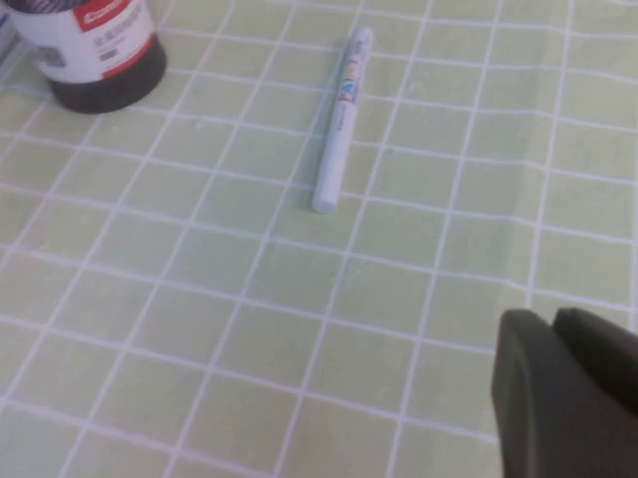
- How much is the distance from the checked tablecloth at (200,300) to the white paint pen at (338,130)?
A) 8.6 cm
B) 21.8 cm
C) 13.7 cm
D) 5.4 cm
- C
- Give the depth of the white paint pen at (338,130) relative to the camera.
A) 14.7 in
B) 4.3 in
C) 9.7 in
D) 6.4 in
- A
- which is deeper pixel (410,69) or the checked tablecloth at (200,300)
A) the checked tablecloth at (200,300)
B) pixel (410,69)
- B
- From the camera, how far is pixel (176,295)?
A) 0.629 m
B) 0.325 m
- B
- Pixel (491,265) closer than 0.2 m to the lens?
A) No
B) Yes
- A
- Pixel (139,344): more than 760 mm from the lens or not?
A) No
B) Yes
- A
